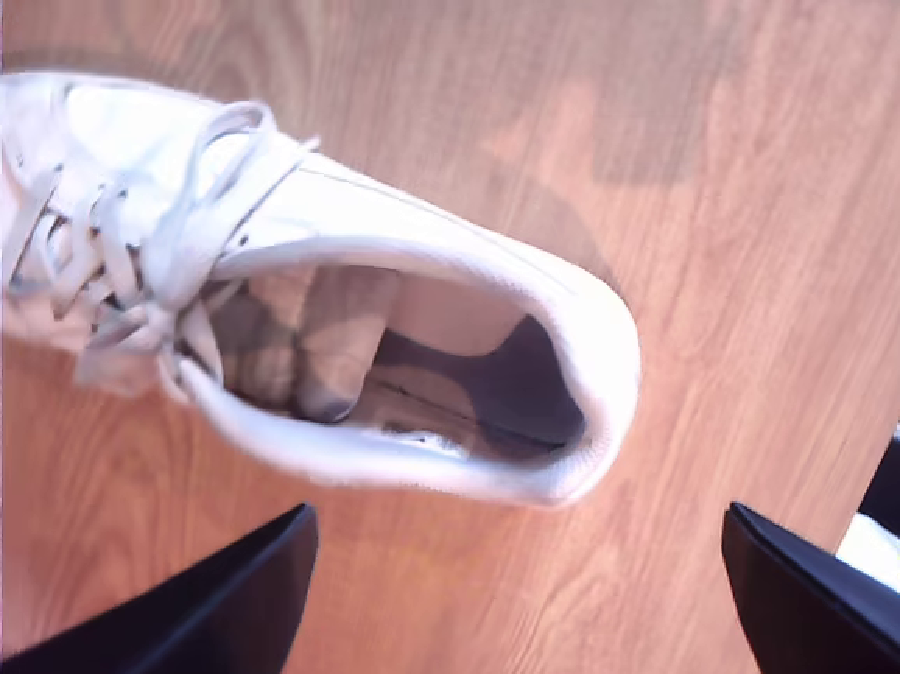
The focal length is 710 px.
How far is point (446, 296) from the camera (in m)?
0.26
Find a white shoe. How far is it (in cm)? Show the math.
Position in the image: (189, 249)
Edge pixels: (233, 441), (350, 170)
Size in pixels = sqrt((350 - 233)**2 + (441 - 170)**2) = 295 px
Physical size ~ 8.9 cm
Depth = focal length * physical size / size in pixels = 710 * 8.9 / 295 = 21.4 cm
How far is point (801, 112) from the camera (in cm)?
25.7
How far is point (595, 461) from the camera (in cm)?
20.1
